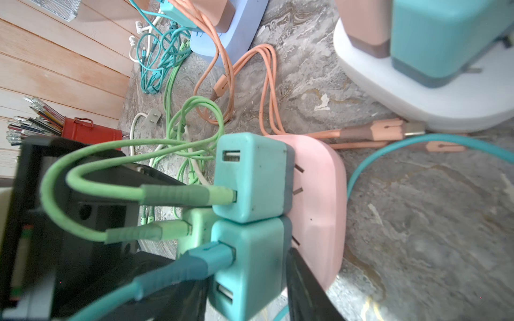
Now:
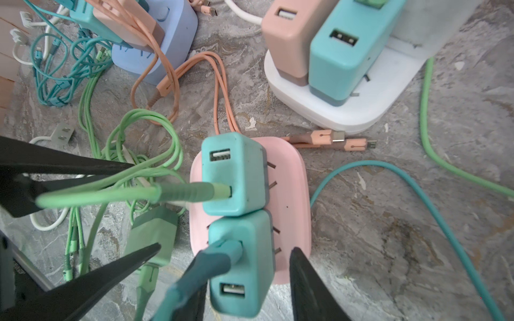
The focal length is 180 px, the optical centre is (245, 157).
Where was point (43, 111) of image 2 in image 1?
[144, 98]
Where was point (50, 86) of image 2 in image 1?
[148, 77]
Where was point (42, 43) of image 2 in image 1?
[146, 43]
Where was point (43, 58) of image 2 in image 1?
[146, 55]
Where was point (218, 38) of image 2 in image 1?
[291, 6]
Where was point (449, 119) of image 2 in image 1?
out of view
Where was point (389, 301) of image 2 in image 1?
out of view
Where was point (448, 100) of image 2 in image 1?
out of view
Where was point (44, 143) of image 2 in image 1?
[142, 124]
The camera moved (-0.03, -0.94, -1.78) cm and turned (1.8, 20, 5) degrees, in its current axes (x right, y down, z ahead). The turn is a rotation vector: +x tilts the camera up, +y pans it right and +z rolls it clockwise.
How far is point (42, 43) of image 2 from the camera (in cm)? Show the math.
In image 1: (146, 43)
Lens distortion: small, but non-square pixels can throw off triangulation
Estimated depth ≈ 37.1 cm
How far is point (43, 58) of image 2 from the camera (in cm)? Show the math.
In image 1: (146, 55)
Lens distortion: small, but non-square pixels can throw off triangulation
Estimated depth ≈ 35.1 cm
